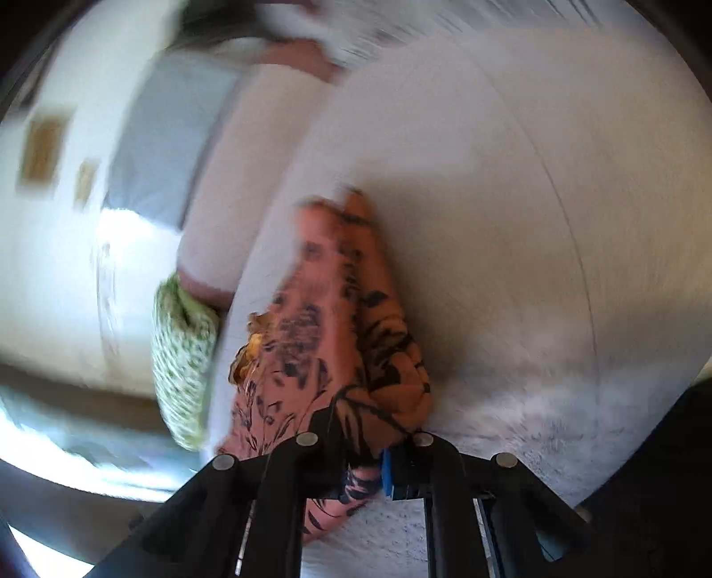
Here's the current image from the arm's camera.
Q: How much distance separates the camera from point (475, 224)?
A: Around 5.6 inches.
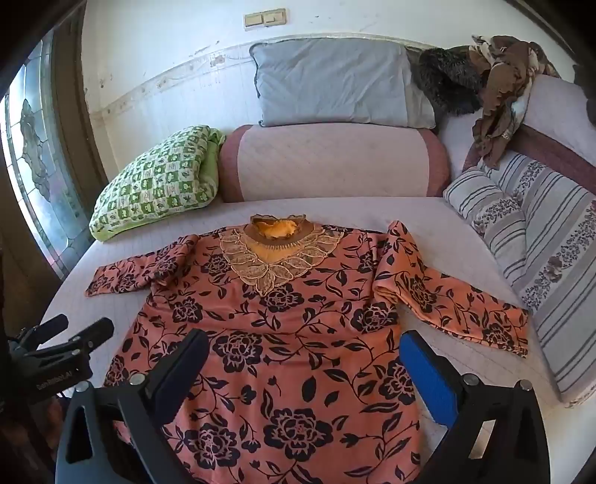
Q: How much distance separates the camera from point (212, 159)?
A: Around 26.1 inches.
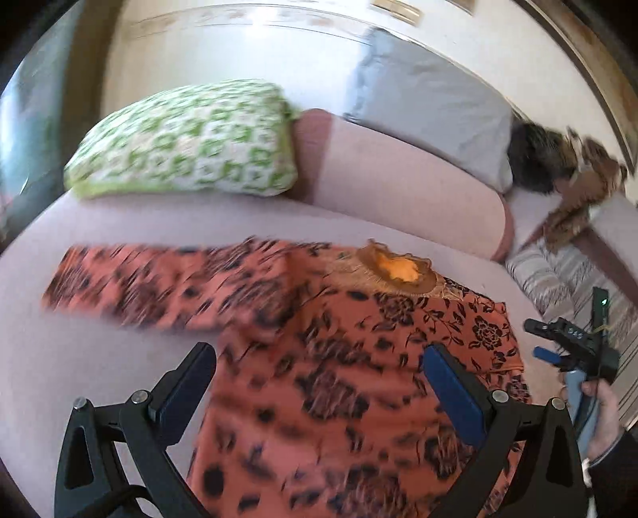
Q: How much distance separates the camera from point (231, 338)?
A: Around 8.4 inches.
